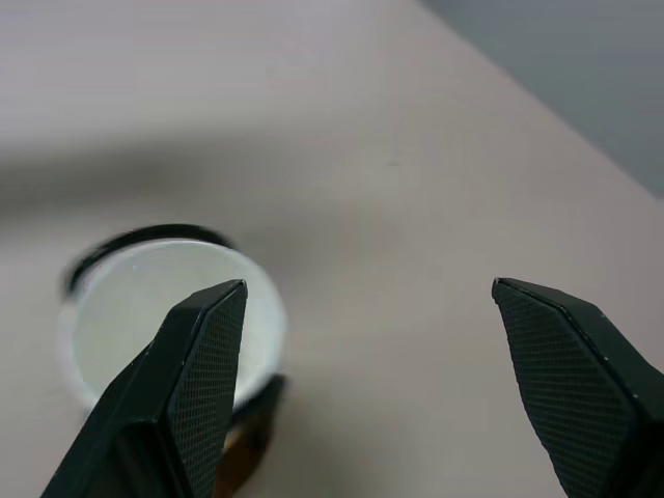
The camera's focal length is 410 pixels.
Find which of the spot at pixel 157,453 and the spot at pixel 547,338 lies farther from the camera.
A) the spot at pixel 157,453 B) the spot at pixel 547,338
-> B)
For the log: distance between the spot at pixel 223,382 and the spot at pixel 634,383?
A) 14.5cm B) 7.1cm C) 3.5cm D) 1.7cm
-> B)
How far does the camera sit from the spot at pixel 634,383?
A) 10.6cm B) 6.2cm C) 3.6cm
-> B)
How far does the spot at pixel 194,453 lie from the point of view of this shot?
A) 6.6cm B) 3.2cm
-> A)
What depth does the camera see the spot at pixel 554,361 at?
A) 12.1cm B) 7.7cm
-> B)
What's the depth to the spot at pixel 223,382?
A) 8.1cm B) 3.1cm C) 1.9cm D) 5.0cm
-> A)
